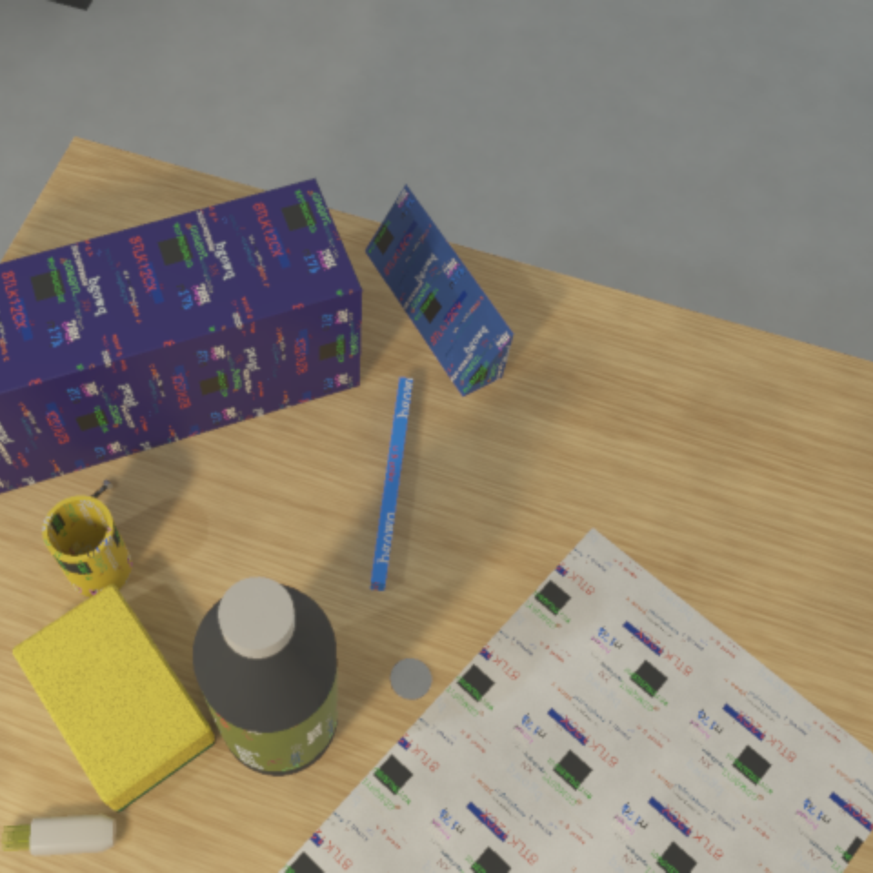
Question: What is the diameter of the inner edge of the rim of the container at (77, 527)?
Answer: 3.2 centimeters

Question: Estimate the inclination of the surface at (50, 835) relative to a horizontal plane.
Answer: 1 deg

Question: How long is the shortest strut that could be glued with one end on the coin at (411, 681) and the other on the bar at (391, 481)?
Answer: 4.1 centimeters

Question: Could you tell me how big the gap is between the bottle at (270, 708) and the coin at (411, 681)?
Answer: 3.2 centimeters

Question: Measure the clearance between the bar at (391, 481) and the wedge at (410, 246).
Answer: 2.5 centimeters

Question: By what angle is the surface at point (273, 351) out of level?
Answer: 90 deg

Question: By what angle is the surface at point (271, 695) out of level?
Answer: 62 deg

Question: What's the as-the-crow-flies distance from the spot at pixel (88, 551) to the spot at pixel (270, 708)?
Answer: 21.5 centimeters

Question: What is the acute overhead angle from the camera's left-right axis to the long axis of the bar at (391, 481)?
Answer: 84 deg

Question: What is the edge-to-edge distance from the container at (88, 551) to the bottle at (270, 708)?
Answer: 8.6 centimeters

